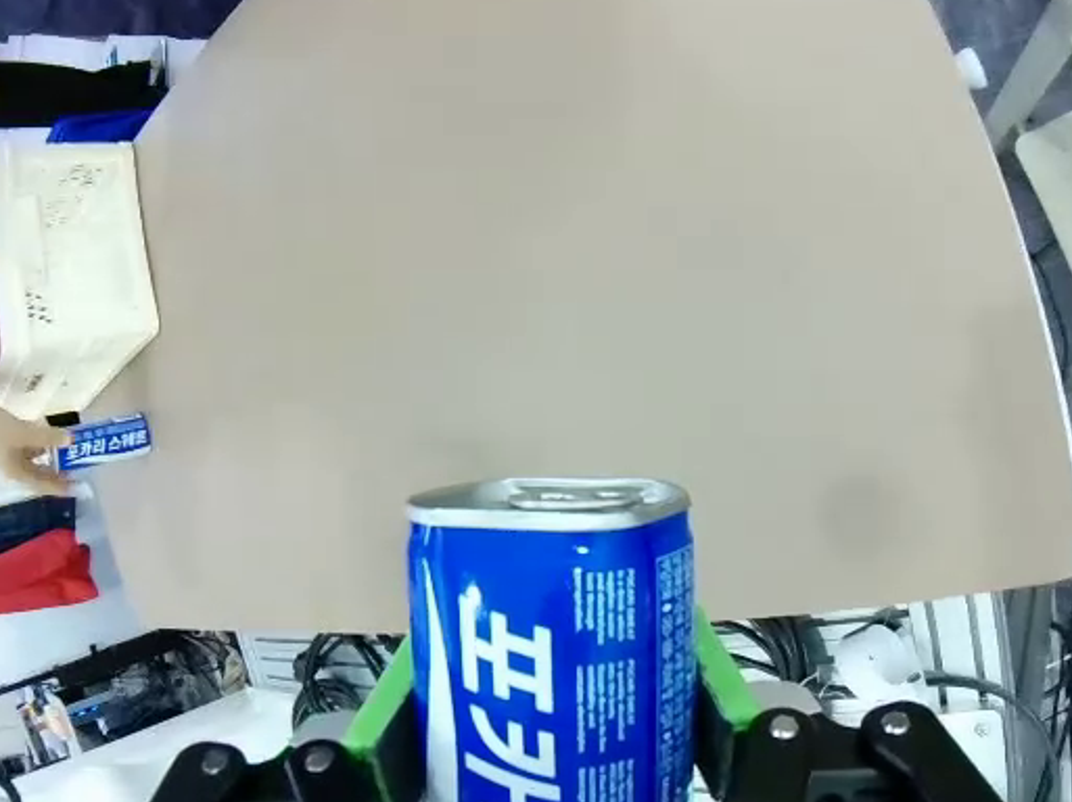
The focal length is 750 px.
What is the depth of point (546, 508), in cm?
10.4
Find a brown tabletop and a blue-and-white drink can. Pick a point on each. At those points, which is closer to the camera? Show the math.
Brown tabletop: at (598, 193), depth ~ 40.3 cm
Blue-and-white drink can: at (552, 683), depth ~ 9.7 cm
Comparison: 9.7 < 40.3
Closer to the camera: blue-and-white drink can
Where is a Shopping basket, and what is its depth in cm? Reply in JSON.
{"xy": [57, 249], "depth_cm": 66.3}
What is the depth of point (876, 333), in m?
0.329
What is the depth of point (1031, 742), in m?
0.422
